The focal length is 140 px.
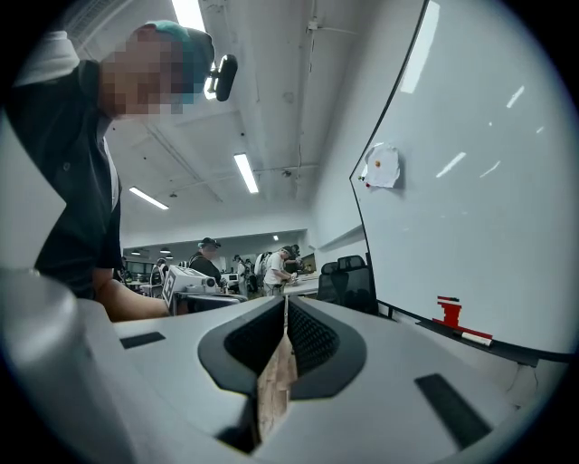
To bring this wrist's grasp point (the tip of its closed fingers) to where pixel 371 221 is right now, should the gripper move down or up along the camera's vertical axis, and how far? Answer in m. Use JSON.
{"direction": "up", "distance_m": 0.113}

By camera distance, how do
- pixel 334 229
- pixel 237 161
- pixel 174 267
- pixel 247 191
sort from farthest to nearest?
pixel 247 191 > pixel 334 229 > pixel 237 161 > pixel 174 267

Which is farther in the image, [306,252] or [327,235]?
[306,252]

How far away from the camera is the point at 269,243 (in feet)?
15.87

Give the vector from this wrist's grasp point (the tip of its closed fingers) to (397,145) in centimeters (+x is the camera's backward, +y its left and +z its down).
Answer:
(-32.7, -46.1, -41.5)

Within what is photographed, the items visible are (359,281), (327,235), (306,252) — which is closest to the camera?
(359,281)

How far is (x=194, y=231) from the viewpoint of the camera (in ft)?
13.90

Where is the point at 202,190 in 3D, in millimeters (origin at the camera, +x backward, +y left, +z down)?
(-3727, 2717, -1253)

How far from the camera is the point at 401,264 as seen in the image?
0.54 metres

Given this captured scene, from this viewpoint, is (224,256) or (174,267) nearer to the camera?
(174,267)

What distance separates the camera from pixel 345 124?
1455mm

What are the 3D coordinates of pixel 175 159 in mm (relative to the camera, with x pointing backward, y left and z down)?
(-2238, 2483, -1560)

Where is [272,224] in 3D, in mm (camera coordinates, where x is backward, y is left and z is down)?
(-4397, 562, -227)

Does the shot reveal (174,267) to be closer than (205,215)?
Yes

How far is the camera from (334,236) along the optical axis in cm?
258.3

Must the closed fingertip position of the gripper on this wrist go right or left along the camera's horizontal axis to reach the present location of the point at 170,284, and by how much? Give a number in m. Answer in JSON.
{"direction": "left", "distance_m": 0.212}

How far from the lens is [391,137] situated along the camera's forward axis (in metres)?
0.45

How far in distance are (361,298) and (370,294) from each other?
11.7 centimetres

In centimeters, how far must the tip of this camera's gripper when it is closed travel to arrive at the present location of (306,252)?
486.1

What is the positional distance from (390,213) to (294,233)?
4.33m

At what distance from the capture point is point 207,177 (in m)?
3.14

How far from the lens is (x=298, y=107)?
1.67 metres

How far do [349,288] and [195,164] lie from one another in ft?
12.54

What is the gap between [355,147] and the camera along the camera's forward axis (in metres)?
1.38

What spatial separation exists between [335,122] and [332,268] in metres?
2.17

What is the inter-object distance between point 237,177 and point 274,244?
2.55 metres

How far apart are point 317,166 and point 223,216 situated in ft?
11.04
